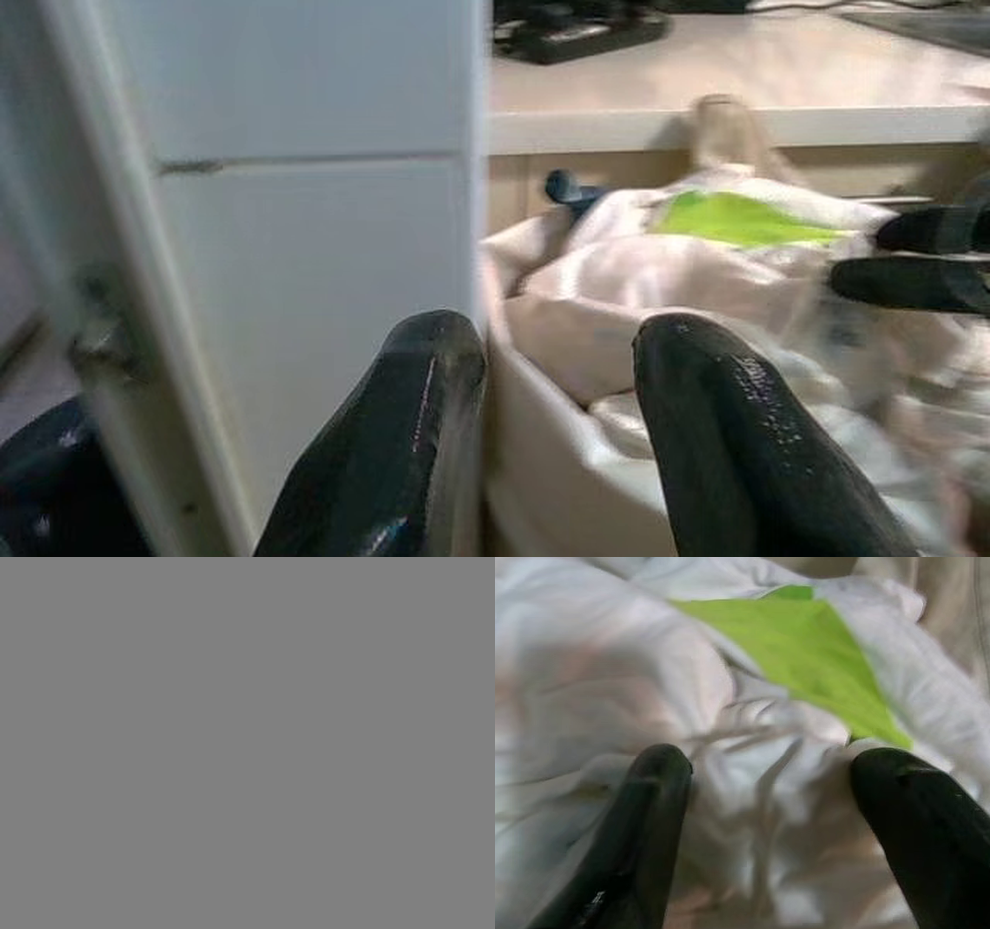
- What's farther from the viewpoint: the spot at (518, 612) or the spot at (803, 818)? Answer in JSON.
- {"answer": "spot at (518, 612)"}
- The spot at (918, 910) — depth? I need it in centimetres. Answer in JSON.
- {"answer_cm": 7}
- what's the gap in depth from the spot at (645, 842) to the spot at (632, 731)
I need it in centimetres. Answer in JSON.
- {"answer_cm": 5}
